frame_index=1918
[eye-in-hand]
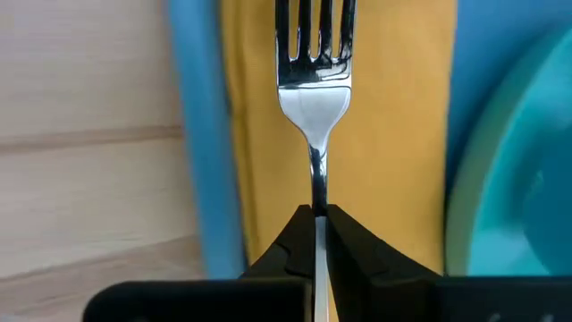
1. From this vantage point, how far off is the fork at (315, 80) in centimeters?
9.3
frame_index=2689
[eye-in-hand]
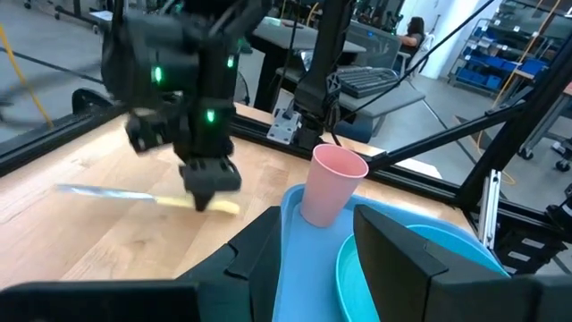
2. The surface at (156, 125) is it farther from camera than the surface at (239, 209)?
No
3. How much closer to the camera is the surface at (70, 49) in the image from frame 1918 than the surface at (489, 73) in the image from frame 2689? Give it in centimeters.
469.0
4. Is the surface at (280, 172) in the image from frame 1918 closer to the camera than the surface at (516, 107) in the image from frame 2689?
Yes
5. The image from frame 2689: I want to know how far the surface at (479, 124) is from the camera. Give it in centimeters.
53.1
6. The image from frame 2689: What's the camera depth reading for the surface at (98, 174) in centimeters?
41.5
